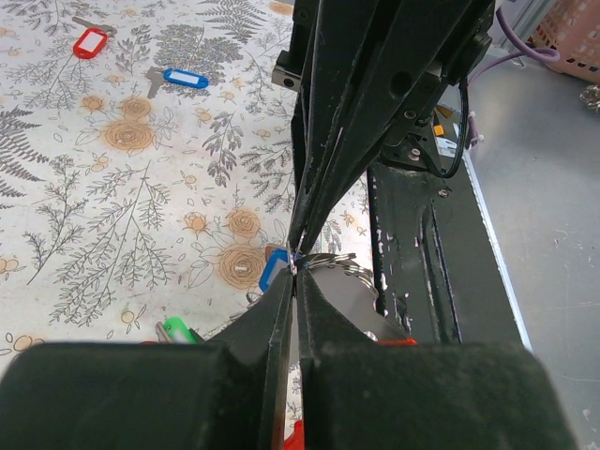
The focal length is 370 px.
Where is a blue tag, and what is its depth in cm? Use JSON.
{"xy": [173, 75], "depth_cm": 39.5}
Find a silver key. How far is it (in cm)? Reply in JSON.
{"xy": [107, 28], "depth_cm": 42.3}
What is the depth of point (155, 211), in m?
0.293
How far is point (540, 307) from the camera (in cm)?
32.3
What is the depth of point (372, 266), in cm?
31.2
